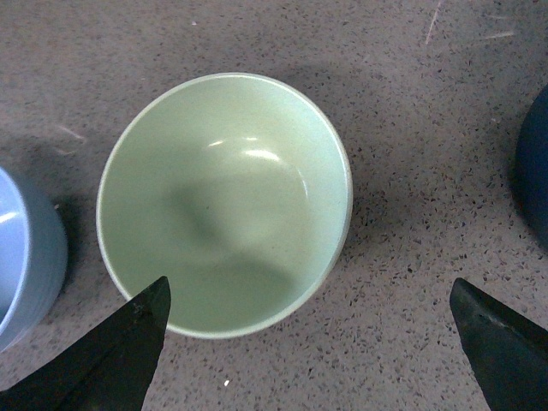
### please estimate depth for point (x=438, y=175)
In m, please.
0.20 m.

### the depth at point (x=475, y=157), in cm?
20 cm.

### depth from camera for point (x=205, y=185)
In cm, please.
23 cm.

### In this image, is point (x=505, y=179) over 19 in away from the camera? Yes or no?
No.

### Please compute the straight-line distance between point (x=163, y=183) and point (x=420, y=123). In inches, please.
6 in.

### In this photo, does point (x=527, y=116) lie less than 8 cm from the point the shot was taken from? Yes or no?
No.

